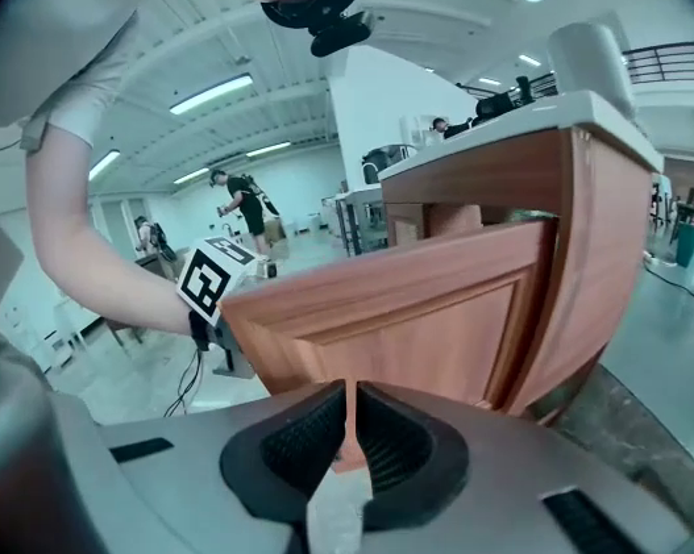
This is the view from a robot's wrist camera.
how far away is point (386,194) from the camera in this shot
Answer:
Close to 58.9 cm.
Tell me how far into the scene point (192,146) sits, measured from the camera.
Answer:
About 351.0 cm from the camera.
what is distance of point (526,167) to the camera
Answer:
It's about 13.3 cm away.
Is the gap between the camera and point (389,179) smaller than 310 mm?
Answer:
No
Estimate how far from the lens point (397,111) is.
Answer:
The depth is 316.6 cm.
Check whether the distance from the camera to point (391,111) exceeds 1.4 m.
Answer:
Yes
